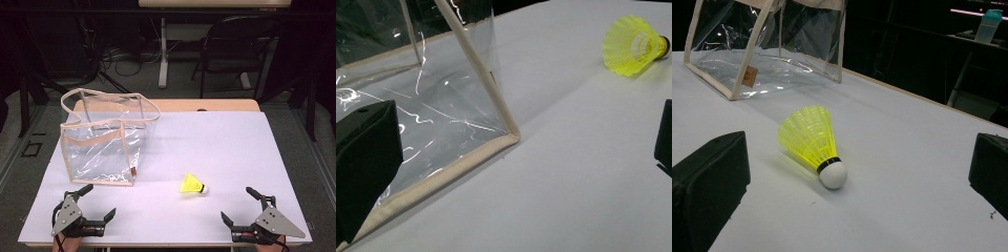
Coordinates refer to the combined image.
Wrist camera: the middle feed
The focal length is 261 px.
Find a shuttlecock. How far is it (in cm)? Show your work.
Position in the image: (632, 46)
Edges: (610, 27), (649, 66)
Size in pixels = sqrt((649 - 610)**2 + (66 - 27)**2) = 55 px
Real size ~ 6.3 cm
Distance = focal length * real size / size in pixels = 261 * 6.3 / 55 = 29.9 cm
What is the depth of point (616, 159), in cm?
18.8
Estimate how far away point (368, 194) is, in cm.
6.8
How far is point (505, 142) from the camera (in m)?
0.209
